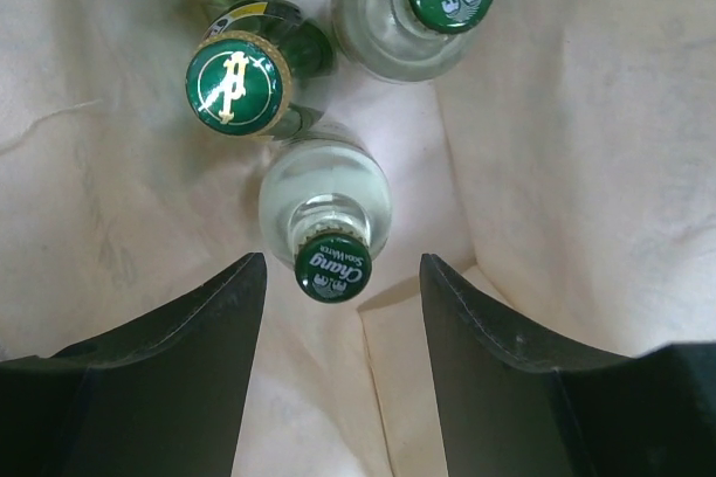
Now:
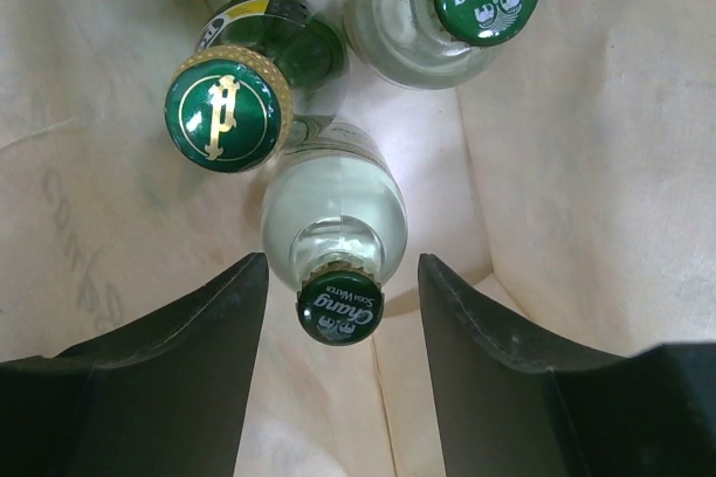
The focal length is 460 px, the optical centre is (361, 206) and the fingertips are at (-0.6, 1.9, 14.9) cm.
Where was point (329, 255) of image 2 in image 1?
[322, 222]
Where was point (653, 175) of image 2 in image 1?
[607, 152]
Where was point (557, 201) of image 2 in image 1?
[529, 186]
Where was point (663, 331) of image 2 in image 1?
[622, 292]
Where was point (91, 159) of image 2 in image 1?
[109, 140]
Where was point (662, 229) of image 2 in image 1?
[617, 199]
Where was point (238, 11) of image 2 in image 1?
[239, 12]
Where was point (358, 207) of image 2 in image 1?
[347, 185]
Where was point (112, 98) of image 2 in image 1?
[125, 91]
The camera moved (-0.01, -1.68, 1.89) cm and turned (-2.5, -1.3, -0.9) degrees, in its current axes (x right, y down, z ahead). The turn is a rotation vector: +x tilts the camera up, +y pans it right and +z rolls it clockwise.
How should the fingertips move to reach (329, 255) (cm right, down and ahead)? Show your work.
Match in image 1: (322, 222)
Lens distortion: small
Without the rotation = (322, 222) rotated by (2.5, 1.3, 0.9) degrees = (332, 201)
Shift in y = 201 − 255 = -54 px
Pixels from centre = 201 − 206 = -5 px
Depth = (focal length × move down − pixels from centre × move ahead) ÷ shift = (460 × (-1.68) − (-5) × 1.89) ÷ (-54) = (-772.8 − (-9.45)) ÷ (-54) = -763.35 ÷ (-54) = 14.1 cm
Right of the camera = (x − centre x) × depth ÷ focal length = (329 − 361) × 14.1 ÷ 460 = -1.0 cm
Down from the camera = (y − centre y) × depth ÷ focal length = (255 − 206) × 14.1 ÷ 460 = 1.5 cm
Offset = (right, down, depth) − fingertips = (-1.0, 1.5, 14.1) − (-0.6, 1.9, 14.9) = (-0.4, -0.4, -0.8) cm
Would the fingertips close on that exact spot? yes
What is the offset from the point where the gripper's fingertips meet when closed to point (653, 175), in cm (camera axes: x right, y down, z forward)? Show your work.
Match in image 1: (607, 152)
Lens distortion: small
Without the rotation = (607, 152) rotated by (2.5, 1.3, 0.9) degrees = (623, 135)
Shift in y = 135 − 175 = -40 px
Pixels from centre = 135 − 206 = -71 px
Depth = (focal length × move down − pixels from centre × move ahead) ÷ shift = (460 × (-1.68) − (-71) × 1.89) ÷ (-40) = (-772.8 − (-134.19)) ÷ (-40) = -638.61 ÷ (-40) = 16.0 cm
Right of the camera = (x − centre x) × depth ÷ focal length = (653 − 361) × 16.0 ÷ 460 = 10.2 cm
Down from the camera = (y − centre y) × depth ÷ focal length = (175 − 206) × 16.0 ÷ 460 = -1.1 cm
Offset = (right, down, depth) − fingertips = (10.2, -1.1, 16.0) − (-0.6, 1.9, 14.9) = (10.8, -3.0, 1.1) cm
Would the fingertips close on that exact spot? no
